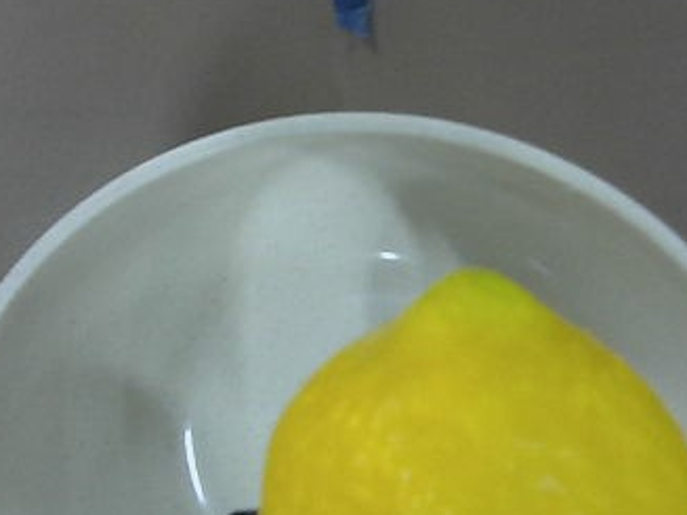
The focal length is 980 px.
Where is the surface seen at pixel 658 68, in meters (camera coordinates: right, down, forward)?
(0.071, -0.042, 0.215)

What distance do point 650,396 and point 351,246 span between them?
0.100 meters

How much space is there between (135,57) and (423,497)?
14.4 cm

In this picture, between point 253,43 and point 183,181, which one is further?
point 253,43

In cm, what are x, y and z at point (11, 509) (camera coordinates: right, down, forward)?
(-6.3, 4.8, 19.3)

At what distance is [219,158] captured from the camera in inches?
6.72

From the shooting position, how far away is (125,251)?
19.4 cm

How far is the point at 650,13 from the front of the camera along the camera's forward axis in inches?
8.38

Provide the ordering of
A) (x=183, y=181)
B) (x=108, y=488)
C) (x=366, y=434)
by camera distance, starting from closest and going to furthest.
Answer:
(x=366, y=434) → (x=183, y=181) → (x=108, y=488)

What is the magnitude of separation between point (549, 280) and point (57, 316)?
0.106 m

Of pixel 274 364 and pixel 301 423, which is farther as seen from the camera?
pixel 274 364

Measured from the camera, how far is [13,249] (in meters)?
0.239

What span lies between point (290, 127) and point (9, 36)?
0.329ft

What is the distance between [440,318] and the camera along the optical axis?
0.136 metres

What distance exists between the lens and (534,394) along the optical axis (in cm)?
12.3

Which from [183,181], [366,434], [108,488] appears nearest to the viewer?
[366,434]

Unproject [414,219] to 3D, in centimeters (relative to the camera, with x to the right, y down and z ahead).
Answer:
(1.6, -0.9, 22.1)

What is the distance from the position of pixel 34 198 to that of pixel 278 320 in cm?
6.6

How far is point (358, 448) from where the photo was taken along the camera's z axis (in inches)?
4.86

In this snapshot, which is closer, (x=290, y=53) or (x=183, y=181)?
(x=183, y=181)

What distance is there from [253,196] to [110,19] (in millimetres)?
54

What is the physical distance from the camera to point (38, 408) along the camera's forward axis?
196 mm

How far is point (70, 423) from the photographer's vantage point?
20.7cm
